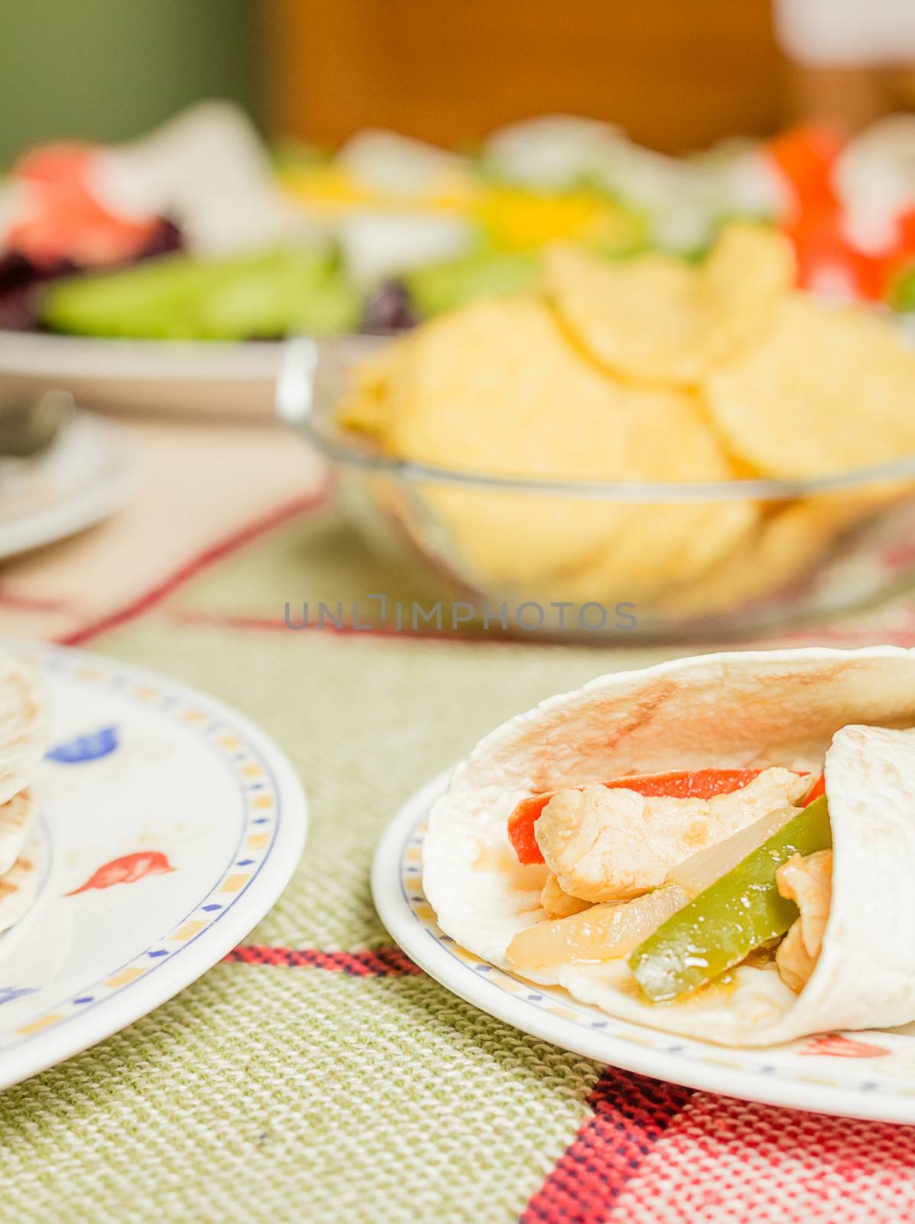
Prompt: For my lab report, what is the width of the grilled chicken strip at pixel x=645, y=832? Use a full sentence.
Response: The grilled chicken strip at pixel x=645, y=832 has a width of 16 millimetres.

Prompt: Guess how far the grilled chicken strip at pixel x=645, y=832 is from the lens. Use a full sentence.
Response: In camera coordinates, the grilled chicken strip at pixel x=645, y=832 has a depth of 360 millimetres.

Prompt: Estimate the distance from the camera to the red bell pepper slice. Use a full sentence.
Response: The red bell pepper slice has a depth from the camera of 375 millimetres.

